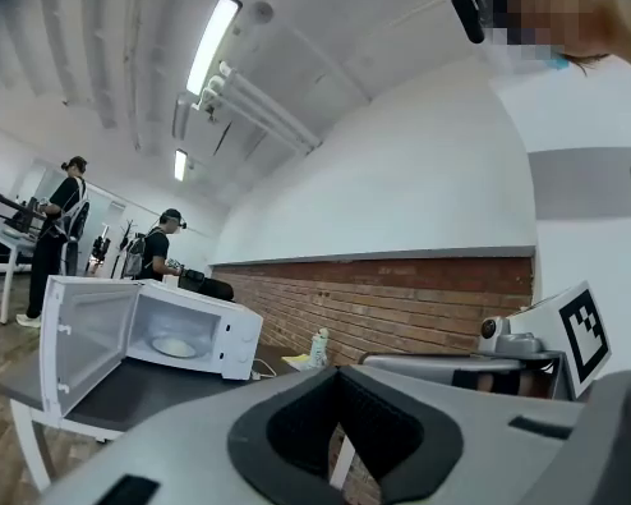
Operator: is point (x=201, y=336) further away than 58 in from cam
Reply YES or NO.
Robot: NO
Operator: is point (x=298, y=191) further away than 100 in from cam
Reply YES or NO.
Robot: NO
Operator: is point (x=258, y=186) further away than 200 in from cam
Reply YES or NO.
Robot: NO
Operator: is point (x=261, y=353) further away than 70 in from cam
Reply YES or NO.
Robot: NO
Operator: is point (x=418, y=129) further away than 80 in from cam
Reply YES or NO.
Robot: NO
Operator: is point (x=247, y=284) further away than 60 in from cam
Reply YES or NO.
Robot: YES
